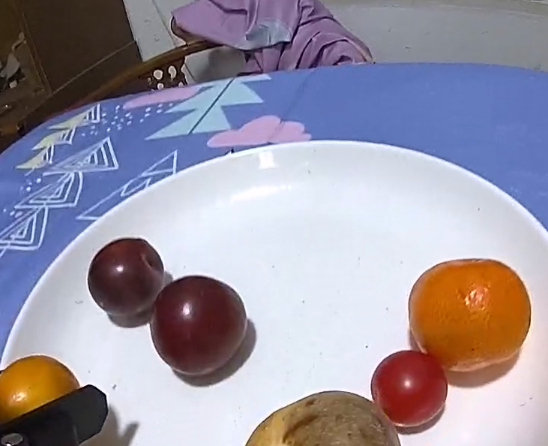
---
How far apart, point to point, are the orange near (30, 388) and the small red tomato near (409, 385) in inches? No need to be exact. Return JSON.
{"answer_in": 5}
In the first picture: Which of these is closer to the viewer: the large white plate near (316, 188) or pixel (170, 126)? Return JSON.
{"answer": "large white plate near (316, 188)"}
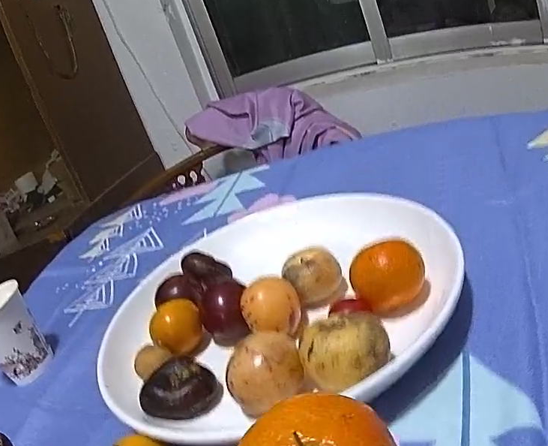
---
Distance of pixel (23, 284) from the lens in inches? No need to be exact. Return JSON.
{"answer_in": 49}
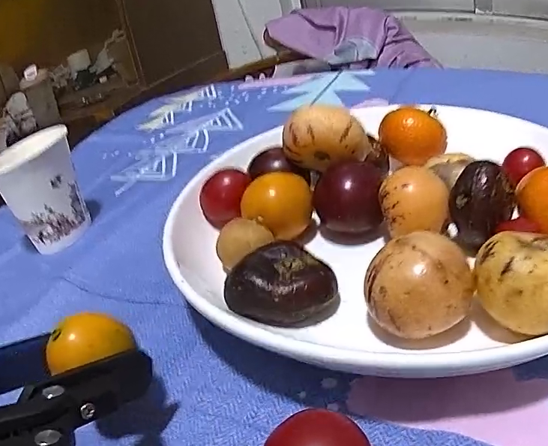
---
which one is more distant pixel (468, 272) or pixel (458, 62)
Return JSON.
{"answer": "pixel (458, 62)"}
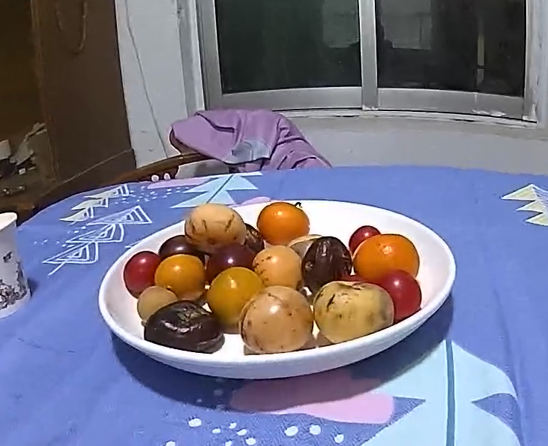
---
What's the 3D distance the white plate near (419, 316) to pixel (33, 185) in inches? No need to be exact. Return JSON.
{"answer_in": 49}
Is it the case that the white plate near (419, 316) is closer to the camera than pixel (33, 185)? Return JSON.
{"answer": true}
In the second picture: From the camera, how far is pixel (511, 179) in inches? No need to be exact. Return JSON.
{"answer_in": 16}
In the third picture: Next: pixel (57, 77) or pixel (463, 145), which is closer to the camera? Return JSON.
{"answer": "pixel (463, 145)"}
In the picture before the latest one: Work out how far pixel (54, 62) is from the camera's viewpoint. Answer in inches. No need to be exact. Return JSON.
{"answer_in": 64}
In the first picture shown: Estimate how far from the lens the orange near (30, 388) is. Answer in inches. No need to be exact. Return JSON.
{"answer_in": 6}
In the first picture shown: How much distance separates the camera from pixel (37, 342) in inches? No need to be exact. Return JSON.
{"answer_in": 8}
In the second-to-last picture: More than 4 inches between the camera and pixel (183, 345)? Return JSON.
{"answer": true}
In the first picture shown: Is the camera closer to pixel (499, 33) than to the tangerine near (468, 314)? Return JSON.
{"answer": false}
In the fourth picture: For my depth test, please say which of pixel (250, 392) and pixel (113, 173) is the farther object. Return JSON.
{"answer": "pixel (113, 173)"}
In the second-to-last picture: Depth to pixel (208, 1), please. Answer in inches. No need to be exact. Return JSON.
{"answer_in": 54}
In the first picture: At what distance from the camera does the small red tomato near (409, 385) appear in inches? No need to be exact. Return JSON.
{"answer_in": 6}
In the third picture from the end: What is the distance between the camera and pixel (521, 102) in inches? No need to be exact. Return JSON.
{"answer_in": 47}
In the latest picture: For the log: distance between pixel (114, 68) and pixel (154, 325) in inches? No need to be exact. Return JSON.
{"answer_in": 55}
